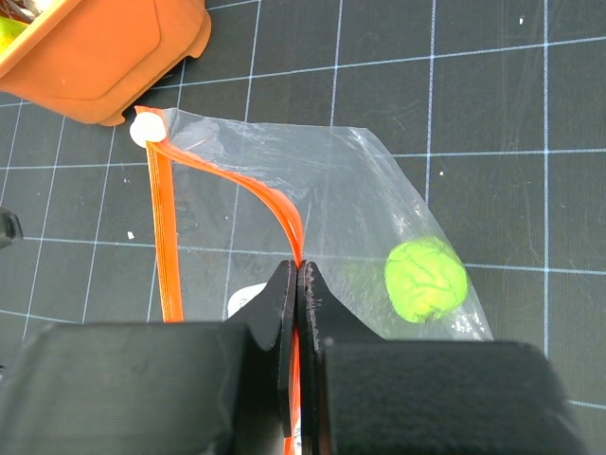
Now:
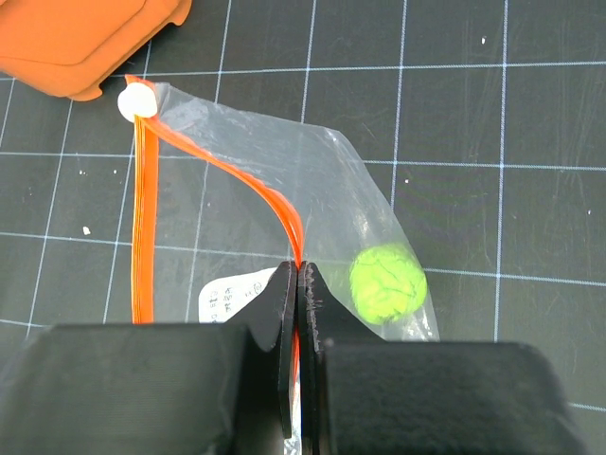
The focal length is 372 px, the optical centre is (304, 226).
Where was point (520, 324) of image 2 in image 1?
[574, 322]
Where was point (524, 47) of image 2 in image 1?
[568, 23]
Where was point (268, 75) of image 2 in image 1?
[297, 76]
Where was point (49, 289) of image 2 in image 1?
[99, 291]
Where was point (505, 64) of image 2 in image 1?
[546, 44]
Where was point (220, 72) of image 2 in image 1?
[250, 77]
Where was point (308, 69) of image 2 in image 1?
[336, 67]
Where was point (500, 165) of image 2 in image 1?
[544, 151]
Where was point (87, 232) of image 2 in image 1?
[131, 237]
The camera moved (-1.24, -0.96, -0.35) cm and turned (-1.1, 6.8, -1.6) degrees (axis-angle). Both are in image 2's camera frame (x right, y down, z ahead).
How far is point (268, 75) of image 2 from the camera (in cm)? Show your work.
In image 1: (297, 76)
Lens distortion: small
Corrected for the turn = (297, 76) rotated by (1.1, -6.8, 1.6) degrees = (257, 66)
Shift in x = 257 − 268 = -11 px
Pixels from centre = 257 − 304 = -47 px
Depth = (focal length × move right − pixels from centre × move ahead) ÷ shift = (372 × (-1.24) − (-47) × (-0.35)) ÷ (-11) = (-461.28 − 16.45) ÷ (-11) = -477.73 ÷ (-11) = 43.4 cm
